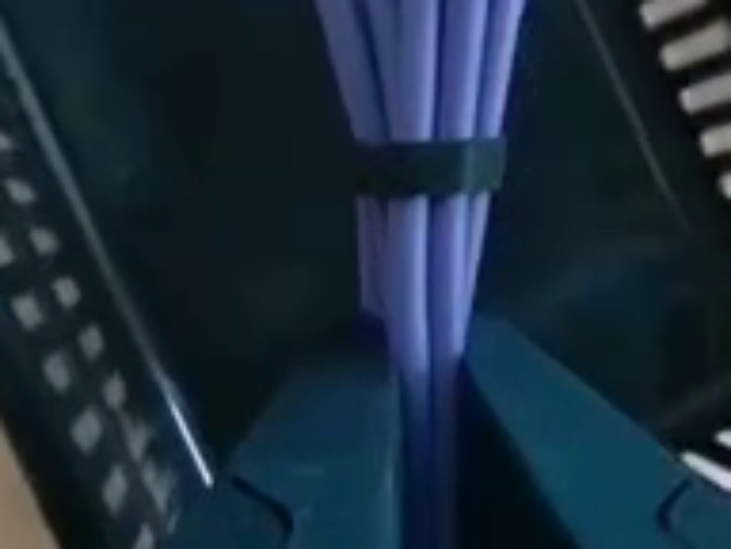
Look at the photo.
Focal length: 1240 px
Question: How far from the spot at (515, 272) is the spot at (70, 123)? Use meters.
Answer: 0.068 meters.

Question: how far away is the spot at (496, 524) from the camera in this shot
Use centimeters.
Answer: 8.2 centimeters.

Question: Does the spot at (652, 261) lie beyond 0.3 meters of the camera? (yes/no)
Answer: No.

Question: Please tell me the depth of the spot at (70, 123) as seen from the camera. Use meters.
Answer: 0.169 meters.

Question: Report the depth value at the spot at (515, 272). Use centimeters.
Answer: 18.5 centimeters.

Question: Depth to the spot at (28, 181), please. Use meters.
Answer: 0.160 meters.

